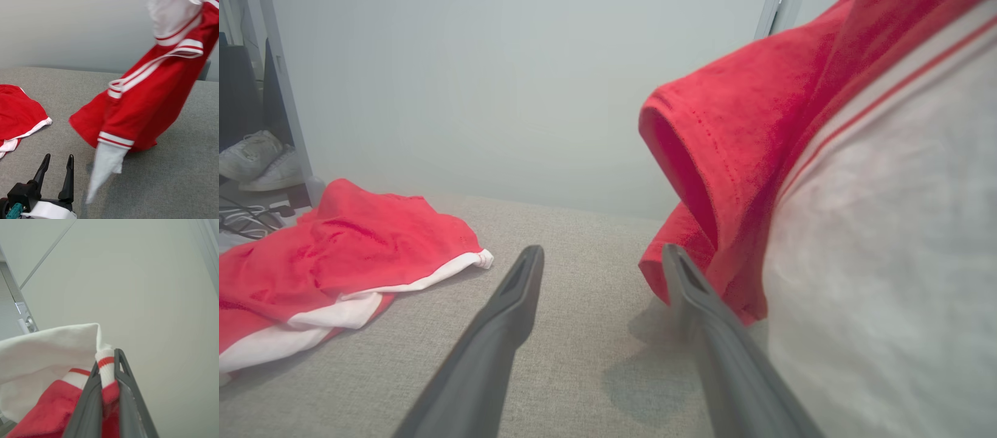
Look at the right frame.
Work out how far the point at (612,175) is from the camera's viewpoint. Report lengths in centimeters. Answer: 72.4 centimeters.
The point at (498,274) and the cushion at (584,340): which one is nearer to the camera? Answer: The cushion at (584,340).
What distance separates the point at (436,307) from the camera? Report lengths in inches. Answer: 9.5 inches.
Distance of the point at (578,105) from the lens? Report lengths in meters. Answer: 0.646 meters.
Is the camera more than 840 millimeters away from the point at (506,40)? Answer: No.
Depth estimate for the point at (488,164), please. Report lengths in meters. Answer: 0.694 meters.
